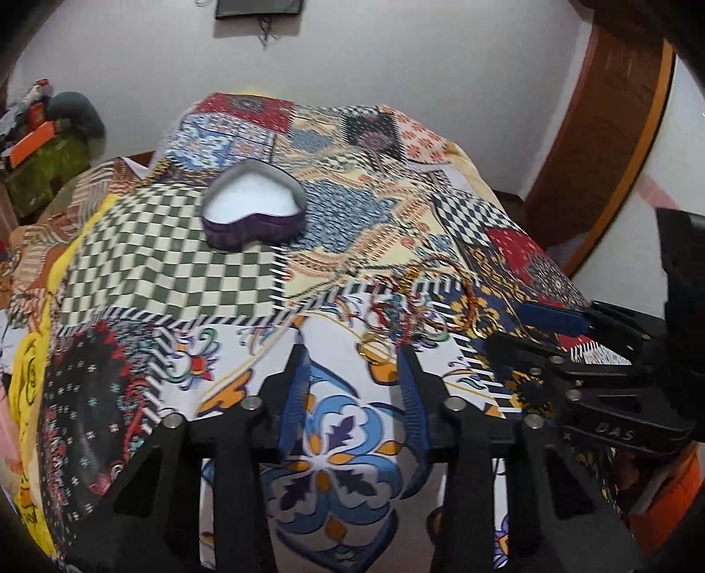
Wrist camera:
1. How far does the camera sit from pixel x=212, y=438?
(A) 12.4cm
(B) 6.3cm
B
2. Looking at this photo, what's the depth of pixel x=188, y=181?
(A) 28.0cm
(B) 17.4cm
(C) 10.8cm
A
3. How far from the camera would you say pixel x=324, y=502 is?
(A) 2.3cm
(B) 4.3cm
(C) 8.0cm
C
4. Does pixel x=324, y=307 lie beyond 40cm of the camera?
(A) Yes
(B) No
B
